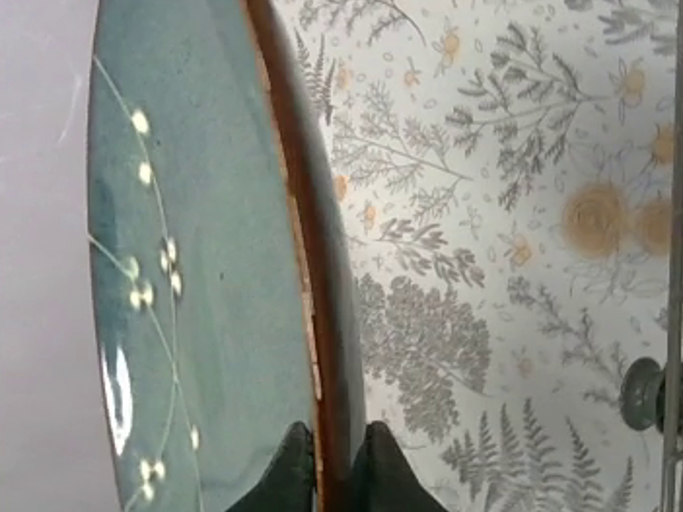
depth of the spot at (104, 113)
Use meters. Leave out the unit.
0.24
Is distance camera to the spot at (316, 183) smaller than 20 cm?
Yes
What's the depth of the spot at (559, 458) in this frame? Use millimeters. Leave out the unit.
422
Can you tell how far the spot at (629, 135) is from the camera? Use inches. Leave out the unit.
15
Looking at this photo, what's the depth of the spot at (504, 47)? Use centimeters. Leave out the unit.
46
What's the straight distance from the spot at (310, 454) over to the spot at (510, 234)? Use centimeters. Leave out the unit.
35
